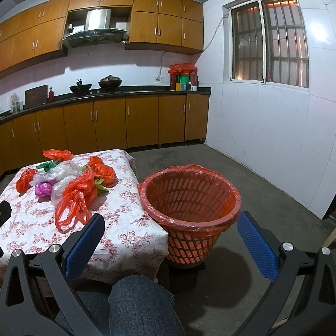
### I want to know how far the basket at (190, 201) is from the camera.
approximately 0.59 metres

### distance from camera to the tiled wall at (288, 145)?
approximately 1.14 metres

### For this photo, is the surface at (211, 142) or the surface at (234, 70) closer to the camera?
the surface at (234, 70)

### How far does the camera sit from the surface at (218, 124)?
approximately 2.03 metres

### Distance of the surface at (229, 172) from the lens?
approximately 1.61 metres

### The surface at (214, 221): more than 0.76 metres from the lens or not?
no

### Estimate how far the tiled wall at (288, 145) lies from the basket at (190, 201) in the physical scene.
approximately 1.20 metres

